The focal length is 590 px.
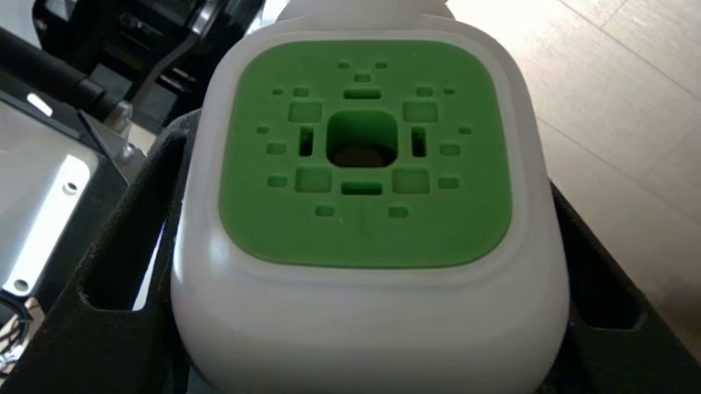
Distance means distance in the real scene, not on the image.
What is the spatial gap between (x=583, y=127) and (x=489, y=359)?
4.004ft

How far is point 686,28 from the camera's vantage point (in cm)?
108.3

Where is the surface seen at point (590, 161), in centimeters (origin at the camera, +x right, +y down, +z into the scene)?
(48.1, -7.4, 124.2)

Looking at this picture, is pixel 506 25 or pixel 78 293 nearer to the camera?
pixel 78 293

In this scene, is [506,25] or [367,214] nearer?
[367,214]

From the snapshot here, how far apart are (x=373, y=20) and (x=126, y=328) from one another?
64mm

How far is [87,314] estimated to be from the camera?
3.01 inches

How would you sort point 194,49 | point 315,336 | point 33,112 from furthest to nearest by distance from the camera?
point 194,49, point 33,112, point 315,336

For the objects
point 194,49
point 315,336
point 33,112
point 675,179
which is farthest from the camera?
point 675,179

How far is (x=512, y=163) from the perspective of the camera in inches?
3.23

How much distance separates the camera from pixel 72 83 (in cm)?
46.7

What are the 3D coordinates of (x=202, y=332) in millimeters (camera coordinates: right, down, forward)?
(-19, 17, 73)

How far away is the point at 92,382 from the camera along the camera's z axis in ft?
0.223

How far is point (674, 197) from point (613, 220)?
0.405 ft

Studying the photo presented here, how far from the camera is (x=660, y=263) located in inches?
54.35

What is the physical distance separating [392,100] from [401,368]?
0.037m

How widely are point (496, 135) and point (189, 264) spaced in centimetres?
4.6

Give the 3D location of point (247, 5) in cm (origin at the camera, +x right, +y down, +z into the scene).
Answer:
(-16.1, -29.8, 89.1)

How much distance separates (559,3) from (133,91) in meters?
0.748

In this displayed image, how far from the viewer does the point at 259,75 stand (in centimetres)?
8.9

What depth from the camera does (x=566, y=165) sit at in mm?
1249

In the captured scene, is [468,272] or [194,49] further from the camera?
[194,49]

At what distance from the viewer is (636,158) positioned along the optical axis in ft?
4.044
